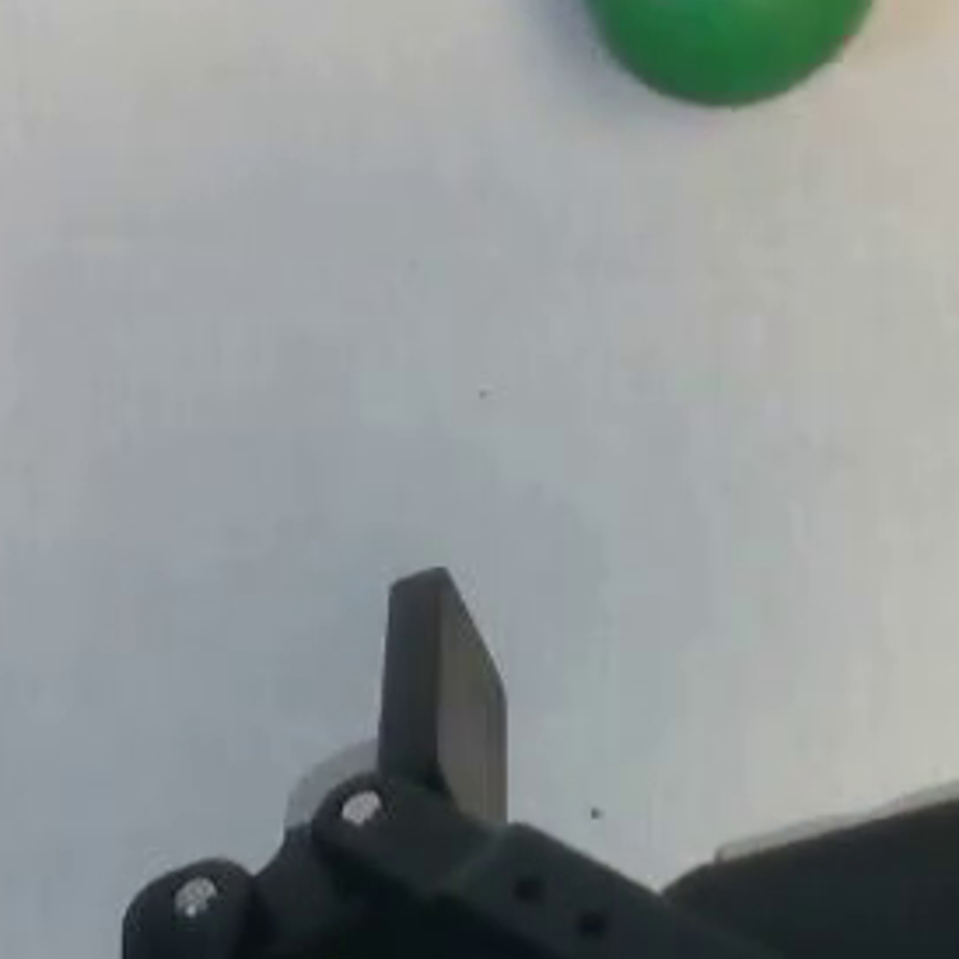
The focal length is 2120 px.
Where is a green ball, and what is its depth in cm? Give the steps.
Pixel: (715, 12)
Endpoints: (596, 14), (866, 14)
Size in the image = 866 - 596 = 270 px
True size ~ 3.8 cm
Depth = focal length * true size / size in the image = 2120 * 3.8 / 270 = 29.8 cm
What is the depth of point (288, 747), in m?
0.435
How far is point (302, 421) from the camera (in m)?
0.385
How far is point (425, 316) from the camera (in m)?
0.369
